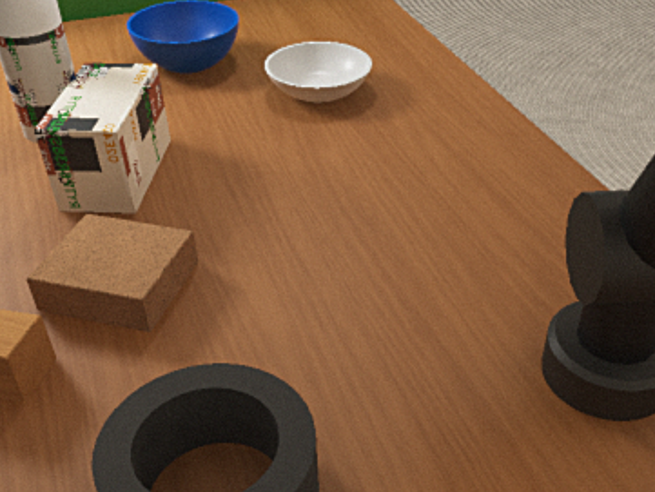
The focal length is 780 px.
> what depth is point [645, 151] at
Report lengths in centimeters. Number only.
245.6
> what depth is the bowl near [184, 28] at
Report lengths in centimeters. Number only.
90.9
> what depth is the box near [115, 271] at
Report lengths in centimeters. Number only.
54.5
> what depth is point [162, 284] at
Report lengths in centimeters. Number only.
54.6
